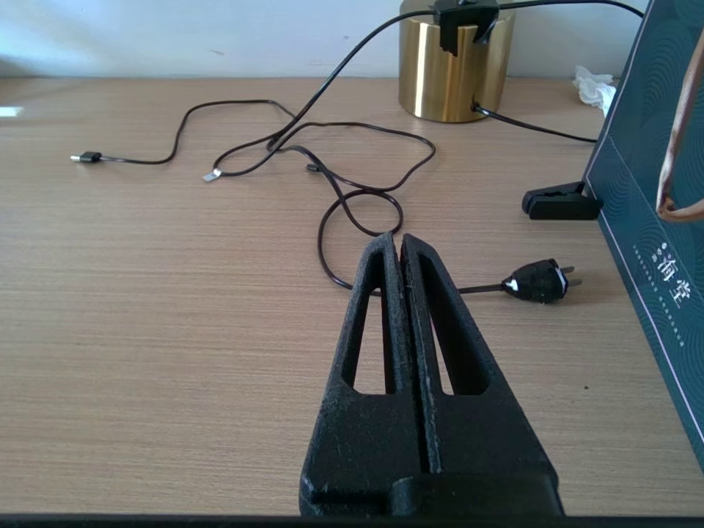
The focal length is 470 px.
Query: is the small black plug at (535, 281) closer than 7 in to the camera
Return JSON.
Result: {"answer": false}
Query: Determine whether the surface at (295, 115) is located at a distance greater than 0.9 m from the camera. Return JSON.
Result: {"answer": false}
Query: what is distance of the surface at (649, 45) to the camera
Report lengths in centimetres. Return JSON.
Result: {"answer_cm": 32.5}
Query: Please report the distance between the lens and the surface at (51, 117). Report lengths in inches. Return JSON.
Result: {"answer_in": 21.8}
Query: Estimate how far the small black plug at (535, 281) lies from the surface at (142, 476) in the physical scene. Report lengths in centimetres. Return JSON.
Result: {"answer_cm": 28.2}
